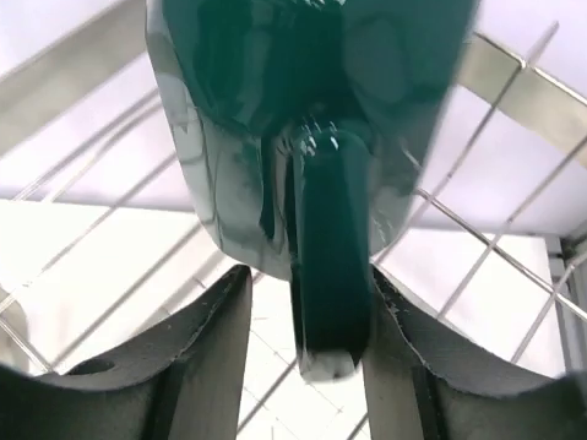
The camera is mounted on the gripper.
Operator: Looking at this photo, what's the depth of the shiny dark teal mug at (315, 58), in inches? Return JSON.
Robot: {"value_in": 3.7}
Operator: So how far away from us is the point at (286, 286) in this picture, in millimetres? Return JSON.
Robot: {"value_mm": 465}
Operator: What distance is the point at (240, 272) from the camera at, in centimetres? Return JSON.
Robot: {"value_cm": 13.3}
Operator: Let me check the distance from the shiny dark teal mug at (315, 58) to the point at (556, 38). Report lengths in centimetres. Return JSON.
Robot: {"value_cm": 27.7}
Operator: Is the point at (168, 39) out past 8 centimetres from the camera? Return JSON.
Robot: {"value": true}
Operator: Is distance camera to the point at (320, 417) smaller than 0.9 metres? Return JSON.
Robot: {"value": true}
